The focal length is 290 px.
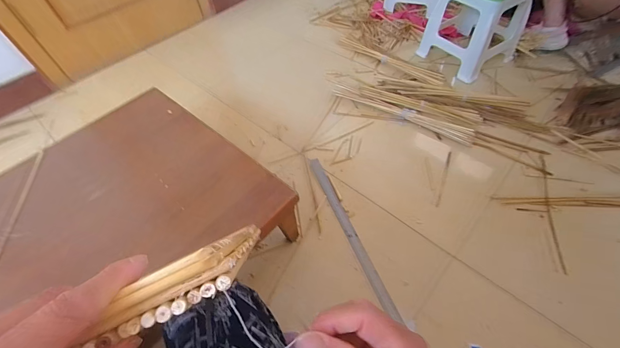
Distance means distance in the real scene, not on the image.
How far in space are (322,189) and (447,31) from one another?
116.8cm

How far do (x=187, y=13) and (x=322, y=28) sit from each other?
795mm

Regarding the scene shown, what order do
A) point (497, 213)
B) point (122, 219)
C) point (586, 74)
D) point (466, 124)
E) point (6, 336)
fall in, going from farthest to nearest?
point (586, 74) > point (466, 124) > point (497, 213) > point (122, 219) > point (6, 336)

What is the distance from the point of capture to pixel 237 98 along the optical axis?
1.329m

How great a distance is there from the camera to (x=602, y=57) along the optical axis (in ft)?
4.142

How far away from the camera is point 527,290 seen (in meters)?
0.878

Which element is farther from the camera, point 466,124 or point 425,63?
point 425,63

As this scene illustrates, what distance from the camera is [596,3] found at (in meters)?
1.149

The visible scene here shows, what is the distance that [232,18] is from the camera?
1.775 meters

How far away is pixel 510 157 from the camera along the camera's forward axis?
3.388 ft

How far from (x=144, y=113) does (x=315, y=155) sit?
0.570 meters

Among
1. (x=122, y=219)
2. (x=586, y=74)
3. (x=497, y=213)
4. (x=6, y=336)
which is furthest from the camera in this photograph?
(x=586, y=74)

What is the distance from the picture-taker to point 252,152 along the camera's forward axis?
44.14 inches

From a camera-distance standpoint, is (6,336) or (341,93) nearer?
(6,336)

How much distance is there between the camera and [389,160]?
42.05 inches

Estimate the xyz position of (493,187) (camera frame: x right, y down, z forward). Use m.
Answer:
(0.612, 0.045, 0.974)

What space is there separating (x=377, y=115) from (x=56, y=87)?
1567 millimetres

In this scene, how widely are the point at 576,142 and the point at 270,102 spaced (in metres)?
1.163

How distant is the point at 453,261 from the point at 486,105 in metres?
0.663

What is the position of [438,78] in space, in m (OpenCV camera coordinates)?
(0.566, -0.421, 1.284)

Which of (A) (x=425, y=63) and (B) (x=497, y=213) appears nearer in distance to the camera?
(B) (x=497, y=213)

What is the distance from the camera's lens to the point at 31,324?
0.134 metres

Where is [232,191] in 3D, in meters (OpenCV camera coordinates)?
(-0.193, 0.043, 0.727)
